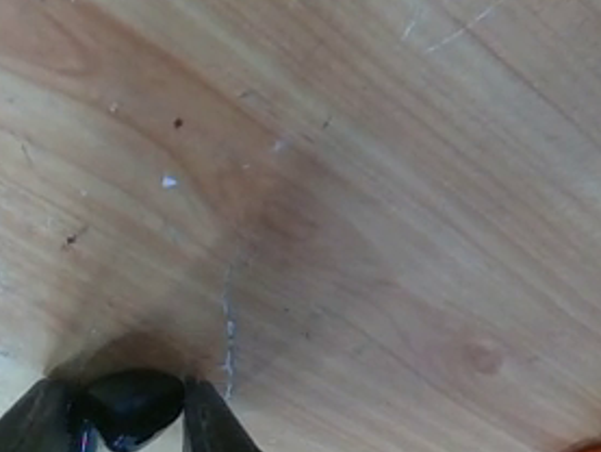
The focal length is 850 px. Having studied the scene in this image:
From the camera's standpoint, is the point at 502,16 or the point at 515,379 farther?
the point at 515,379

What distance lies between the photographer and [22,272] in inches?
4.94

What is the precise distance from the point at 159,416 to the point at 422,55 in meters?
0.073

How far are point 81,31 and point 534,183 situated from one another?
6.6cm

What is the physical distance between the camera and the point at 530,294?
139mm

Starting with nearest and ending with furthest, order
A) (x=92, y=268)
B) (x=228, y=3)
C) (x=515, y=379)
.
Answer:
(x=228, y=3) < (x=92, y=268) < (x=515, y=379)

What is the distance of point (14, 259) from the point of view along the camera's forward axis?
0.124 meters

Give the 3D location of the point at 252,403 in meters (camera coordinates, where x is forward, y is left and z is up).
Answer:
(0.150, 0.009, -0.032)

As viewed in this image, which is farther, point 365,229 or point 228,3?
point 365,229

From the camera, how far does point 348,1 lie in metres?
0.105

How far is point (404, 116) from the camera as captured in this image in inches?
4.57

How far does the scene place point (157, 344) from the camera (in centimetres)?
13.8

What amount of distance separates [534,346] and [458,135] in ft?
0.152

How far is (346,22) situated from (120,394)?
7.1 centimetres

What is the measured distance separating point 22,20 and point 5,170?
0.075ft

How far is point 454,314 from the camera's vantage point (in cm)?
14.1

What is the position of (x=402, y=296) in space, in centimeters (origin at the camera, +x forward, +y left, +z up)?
(13.7, -1.6, -1.1)

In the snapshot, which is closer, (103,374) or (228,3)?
(228,3)

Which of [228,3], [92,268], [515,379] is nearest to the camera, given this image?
[228,3]

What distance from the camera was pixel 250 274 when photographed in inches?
5.15

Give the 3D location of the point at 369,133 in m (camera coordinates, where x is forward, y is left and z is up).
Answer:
(0.117, -0.009, 0.012)

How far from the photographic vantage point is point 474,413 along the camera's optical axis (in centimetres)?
15.8

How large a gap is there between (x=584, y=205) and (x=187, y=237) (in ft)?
0.187
